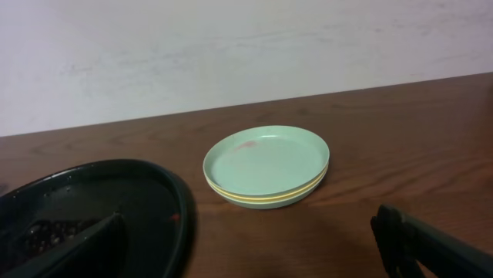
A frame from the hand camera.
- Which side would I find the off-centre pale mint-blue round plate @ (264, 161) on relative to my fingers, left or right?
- Confirmed: right.
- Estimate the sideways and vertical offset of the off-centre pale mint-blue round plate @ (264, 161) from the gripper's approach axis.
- Move 3.0 cm to the right and 12.8 cm down.
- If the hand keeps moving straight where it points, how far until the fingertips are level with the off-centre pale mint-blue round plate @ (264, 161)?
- I'd say 27.5 cm.
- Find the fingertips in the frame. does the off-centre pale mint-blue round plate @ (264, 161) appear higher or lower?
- The off-centre pale mint-blue round plate @ (264, 161) is higher in the frame.
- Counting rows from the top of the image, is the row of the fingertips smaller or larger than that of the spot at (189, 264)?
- The row number is smaller for the fingertips.
